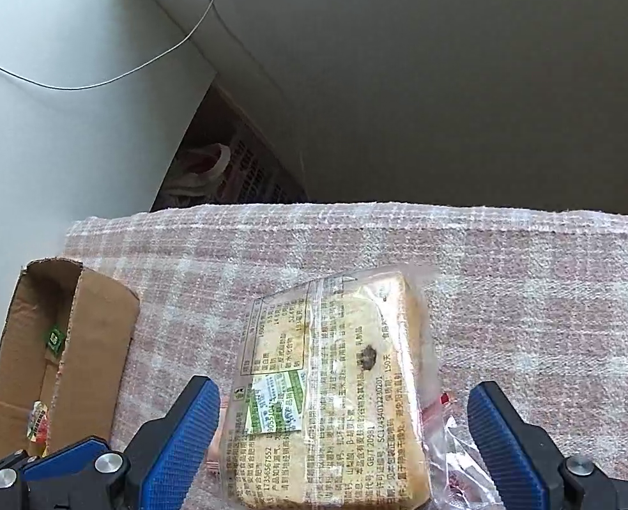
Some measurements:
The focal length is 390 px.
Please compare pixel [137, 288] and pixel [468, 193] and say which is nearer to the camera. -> pixel [137, 288]
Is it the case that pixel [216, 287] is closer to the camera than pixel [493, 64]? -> yes
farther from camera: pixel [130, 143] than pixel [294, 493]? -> yes
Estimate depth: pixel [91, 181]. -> about 486 mm
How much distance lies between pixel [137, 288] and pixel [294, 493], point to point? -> about 245 mm
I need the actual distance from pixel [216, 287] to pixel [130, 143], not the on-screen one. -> about 395 mm
